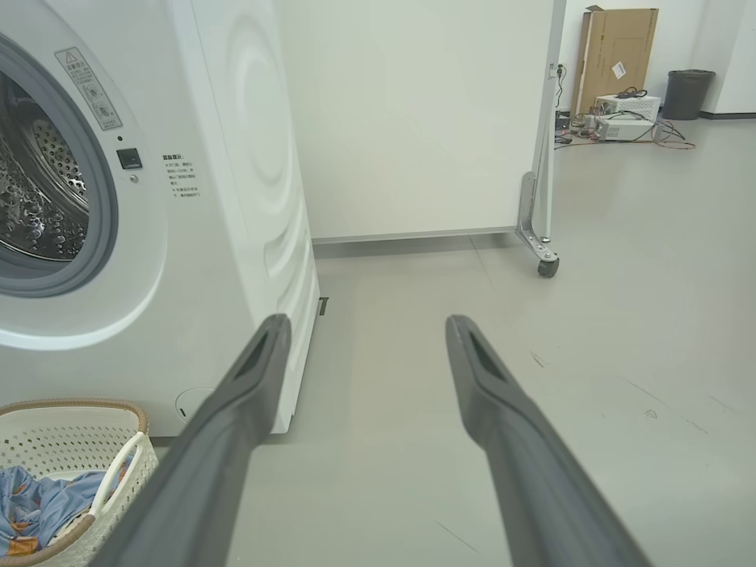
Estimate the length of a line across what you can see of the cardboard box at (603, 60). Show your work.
Physical span ~ 45.4 cm
Opposite edges: (578, 57), (647, 66)
Span in the image = sqrt((647 - 578)**2 + (66 - 57)**2) = 70 px
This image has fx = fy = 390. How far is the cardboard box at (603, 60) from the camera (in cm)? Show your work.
Distance = focal length * physical span / span in the image = 390 * 45.4 / 70 = 252.9 cm
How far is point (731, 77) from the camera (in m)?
2.186
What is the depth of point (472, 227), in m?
1.135
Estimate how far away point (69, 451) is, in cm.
62.6
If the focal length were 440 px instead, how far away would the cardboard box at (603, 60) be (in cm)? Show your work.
Distance = focal length * physical span / span in the image = 440 * 45.4 / 70 = 285.4 cm
